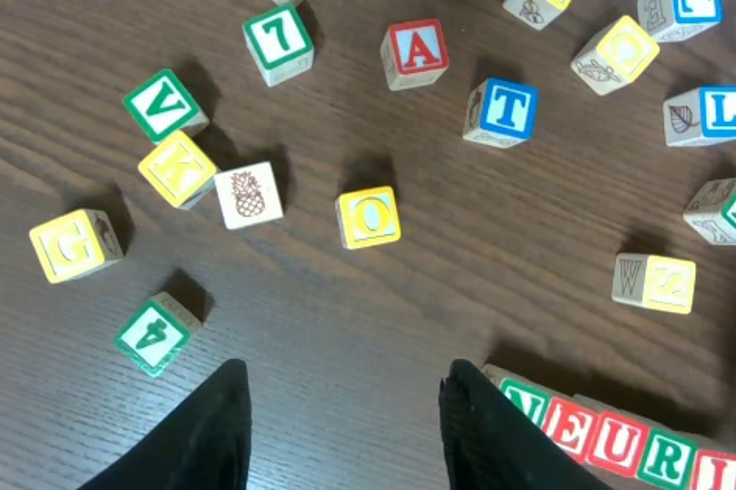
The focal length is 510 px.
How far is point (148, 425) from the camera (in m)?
0.28
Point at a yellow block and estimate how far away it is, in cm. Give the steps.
Pixel: (669, 287)
Edge pixels: (666, 312), (672, 259)
Size in pixels = sqrt((672 - 666)**2 + (312 - 259)**2) = 53 px
Real size ~ 3.0 cm
Depth = focal length * real size / size in pixels = 510 * 3.0 / 53 = 28.9 cm
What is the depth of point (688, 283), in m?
0.29
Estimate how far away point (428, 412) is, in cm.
30.0
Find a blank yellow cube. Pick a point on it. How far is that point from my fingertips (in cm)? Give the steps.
Where the fingertips would meet: at (337, 389), depth ~ 9.5 cm
Blank yellow cube: at (176, 167), depth ~ 26.4 cm
Ahead = object depth - fingertip depth = 26.4 - 9.5 = 16.9 cm
Right of the fingertips ~ -8.5 cm
Down from the fingertips ~ -5.6 cm
Distance = sqrt(ahead**2 + right**2 + down**2) = sqrt(16.9**2 + (-8.5)**2 + (-5.6)**2) = 19.7 cm
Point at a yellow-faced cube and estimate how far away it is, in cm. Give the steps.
Pixel: (367, 208)
Edge pixels: (363, 190), (373, 245)
Size in pixels = sqrt((373 - 363)**2 + (245 - 190)**2) = 56 px
Real size ~ 3.0 cm
Depth = focal length * real size / size in pixels = 510 * 3.0 / 56 = 27.3 cm
